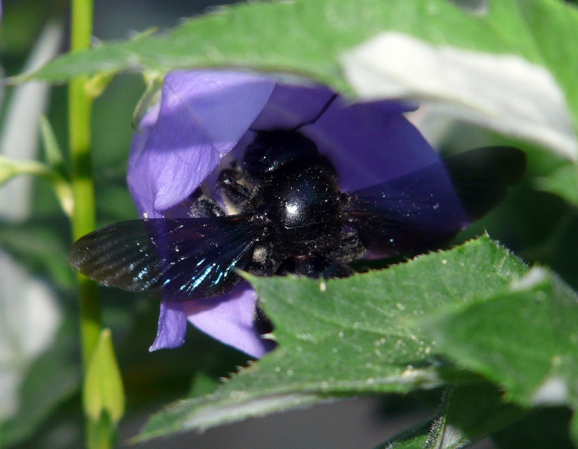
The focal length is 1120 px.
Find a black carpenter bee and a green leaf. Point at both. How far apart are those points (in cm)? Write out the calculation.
Black carpenter bee: pixel (293, 221), depth ~ 11.6 cm
Green leaf: pixel (347, 335), depth ~ 9.7 cm
Gap in the image plane ~ 1.1 cm
Depth gap = 11.6 - 9.7 = 1.9 cm
Distance = sqrt(gap in the image plane**2 + depth gap**2) = sqrt(1.1**2 + 1.9**2) = 2.2 cm
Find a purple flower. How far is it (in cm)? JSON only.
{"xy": [225, 132], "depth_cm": 10.7}
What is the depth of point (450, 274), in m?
0.101
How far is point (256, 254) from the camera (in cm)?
11.8
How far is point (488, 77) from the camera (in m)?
0.081
